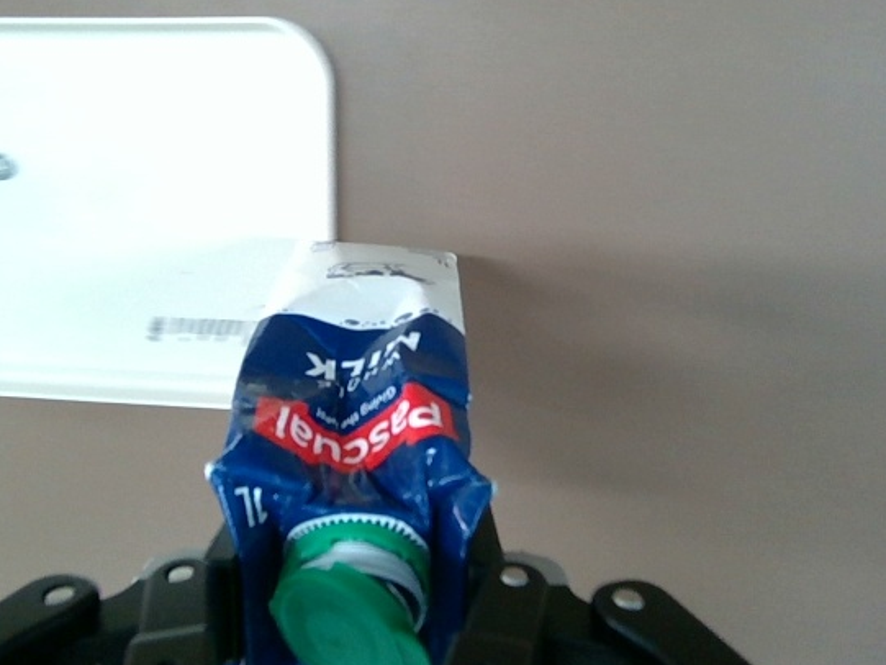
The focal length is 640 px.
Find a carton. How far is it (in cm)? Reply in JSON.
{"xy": [357, 407], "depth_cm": 15.1}
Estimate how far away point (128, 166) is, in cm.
35.6
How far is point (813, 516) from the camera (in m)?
0.381
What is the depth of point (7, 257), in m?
0.377
